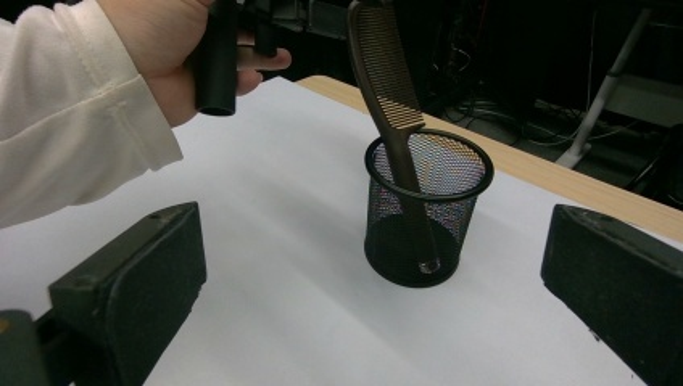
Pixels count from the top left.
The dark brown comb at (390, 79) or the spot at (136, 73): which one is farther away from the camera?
dark brown comb at (390, 79)
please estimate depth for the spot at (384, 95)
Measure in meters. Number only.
0.263
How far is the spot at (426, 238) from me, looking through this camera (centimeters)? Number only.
24.8
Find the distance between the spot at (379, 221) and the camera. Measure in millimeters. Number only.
261
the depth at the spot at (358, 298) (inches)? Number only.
10.8
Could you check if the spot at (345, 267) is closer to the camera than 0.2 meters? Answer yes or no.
no
